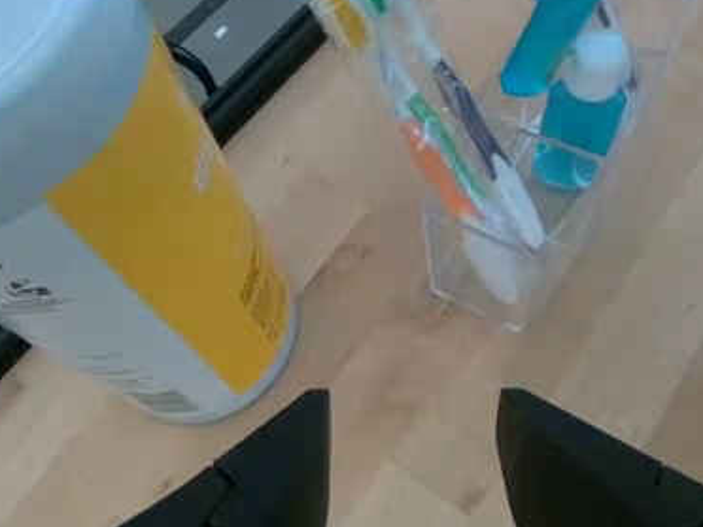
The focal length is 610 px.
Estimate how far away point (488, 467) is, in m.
0.285
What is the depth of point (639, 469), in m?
0.074
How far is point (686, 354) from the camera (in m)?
0.294
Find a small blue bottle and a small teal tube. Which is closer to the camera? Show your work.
Small blue bottle: pixel (586, 95), depth ~ 27.2 cm
Small teal tube: pixel (545, 34), depth ~ 24.0 cm
Comparison: 24.0 < 27.2
Closer to the camera: small teal tube
